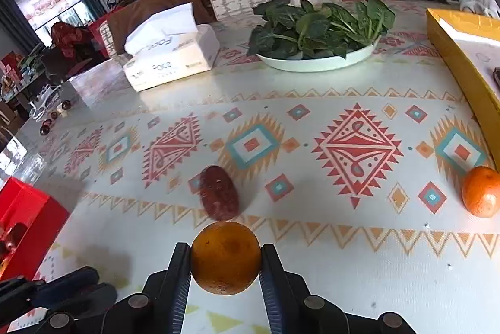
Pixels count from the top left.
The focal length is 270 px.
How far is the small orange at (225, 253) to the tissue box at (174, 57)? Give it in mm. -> Somewhere around 334 mm.
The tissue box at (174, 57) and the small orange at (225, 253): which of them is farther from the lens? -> the tissue box
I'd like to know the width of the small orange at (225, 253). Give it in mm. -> About 29 mm across.
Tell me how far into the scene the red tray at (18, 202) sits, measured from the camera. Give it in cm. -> Approximately 36.0 cm.
